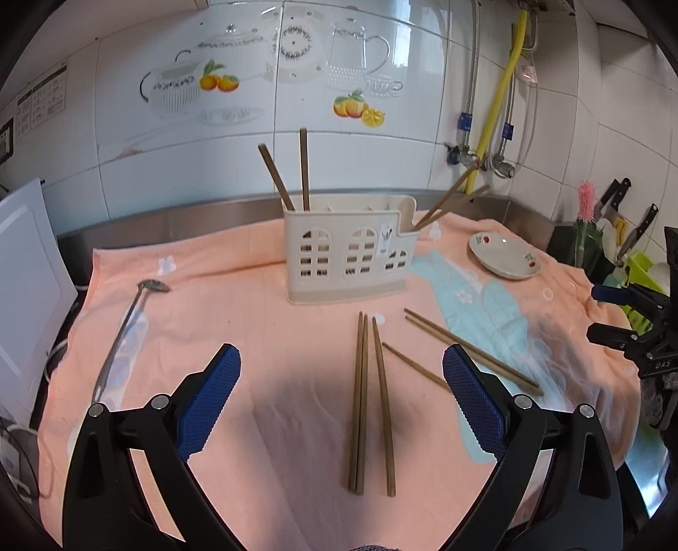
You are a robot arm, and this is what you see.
- Quick one: depth of pixel column 466, row 213? I need it in metres. Return JSON.
- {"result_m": 0.582}
- In this picture, how far from the camera is pixel column 489, row 206? I need it in metres. Return JSON.
- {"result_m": 0.601}
- How far off is pixel column 295, row 272 from whoever took this picture? I need it in metres. Return JSON.
- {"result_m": 0.346}
- What distance is pixel column 448, row 433 from the camera at? I need it in metres. Return JSON.
- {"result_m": 0.221}
- What is the distance between the camera and pixel column 170, row 308? I need it in metres. Return JSON.
- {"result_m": 0.325}
